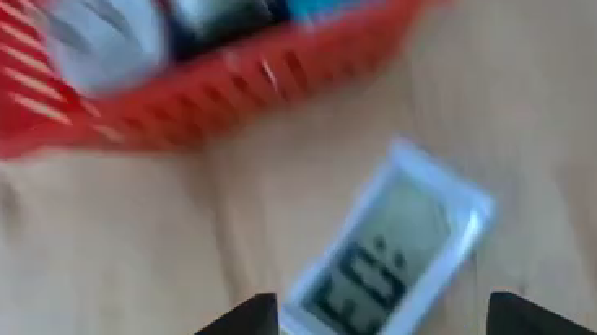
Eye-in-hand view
Distance (the spot at pixel (207,259), the red tray at (204,77)) = 6.8 cm.
Distance (the spot at pixel (464,207), the clock at (386,265)) = 2.5 cm.
Distance (the spot at pixel (168,54), the spot at pixel (4,226)) = 8.5 cm.
Distance (the spot at pixel (400,261), the spot at pixel (17,166)) = 12.9 cm.
distance from camera to the clock at (386,265) = 13.4 cm.
viewer distance to the red tray at (204,77) = 11.1 cm.
